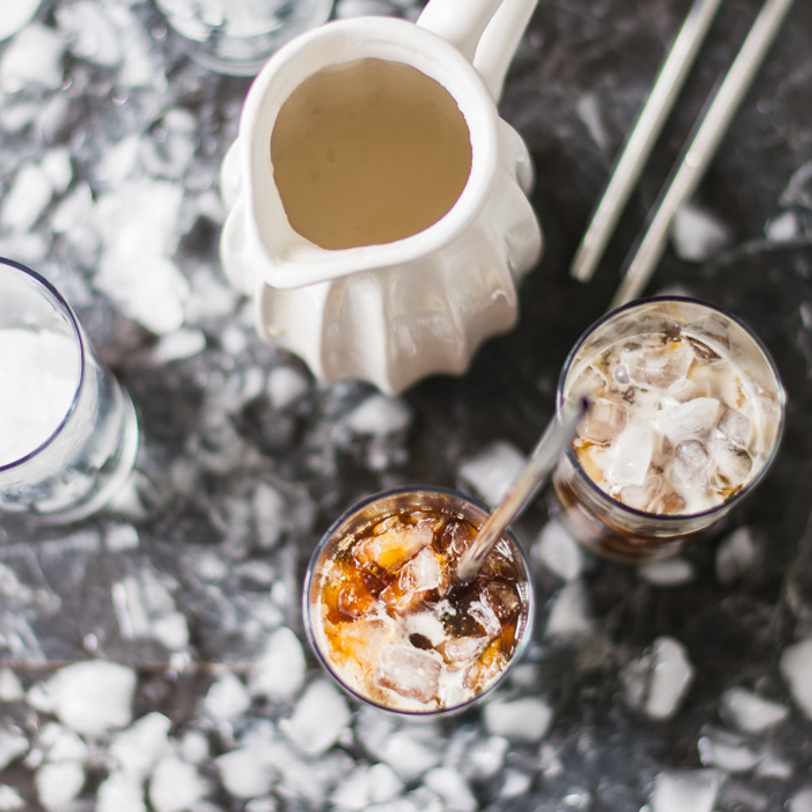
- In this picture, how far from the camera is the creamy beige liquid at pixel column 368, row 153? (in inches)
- It's roughly 19.2 in from the lens.
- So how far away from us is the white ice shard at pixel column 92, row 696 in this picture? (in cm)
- 53.4 cm from the camera.
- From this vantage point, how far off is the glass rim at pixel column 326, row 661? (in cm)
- Close to 49.4 cm.
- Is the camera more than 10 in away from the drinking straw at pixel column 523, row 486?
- yes
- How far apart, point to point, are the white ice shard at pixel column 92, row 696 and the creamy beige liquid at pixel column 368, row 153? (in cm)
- It comes to 20.7 cm.
